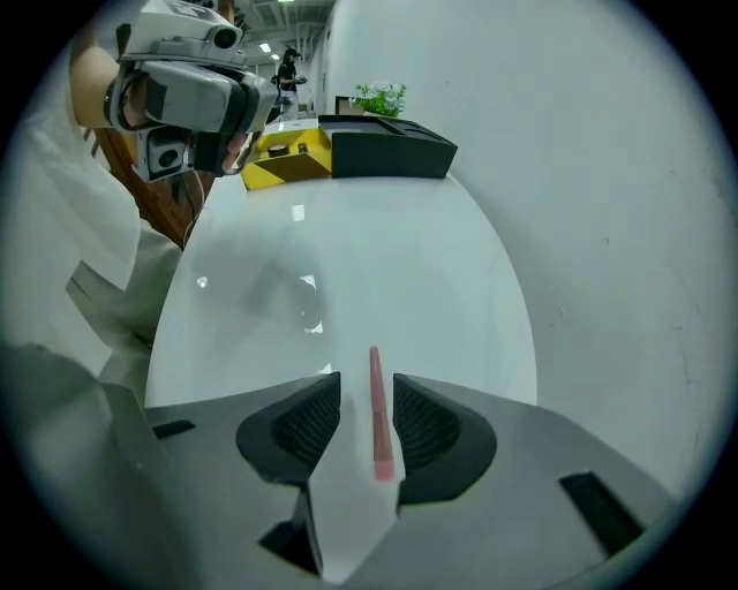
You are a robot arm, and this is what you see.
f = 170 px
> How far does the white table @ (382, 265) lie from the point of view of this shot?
Close to 195 millimetres.
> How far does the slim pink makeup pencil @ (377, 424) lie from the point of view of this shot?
Close to 118 millimetres.
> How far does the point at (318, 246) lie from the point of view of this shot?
Close to 198 millimetres.
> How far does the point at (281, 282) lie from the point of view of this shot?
Close to 170 millimetres.
